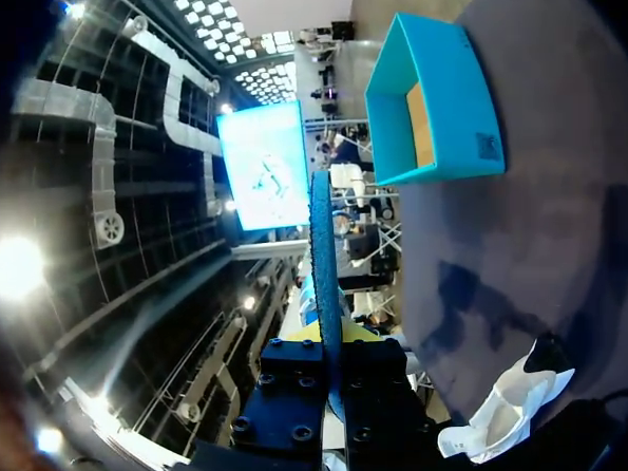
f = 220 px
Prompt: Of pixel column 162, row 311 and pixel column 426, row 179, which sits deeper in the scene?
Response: pixel column 162, row 311

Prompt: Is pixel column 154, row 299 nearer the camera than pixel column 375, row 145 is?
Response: no

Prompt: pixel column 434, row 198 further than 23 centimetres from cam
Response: yes

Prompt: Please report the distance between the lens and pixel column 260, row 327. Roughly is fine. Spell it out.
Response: six hundred fifteen centimetres

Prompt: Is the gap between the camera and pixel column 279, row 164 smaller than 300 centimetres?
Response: yes

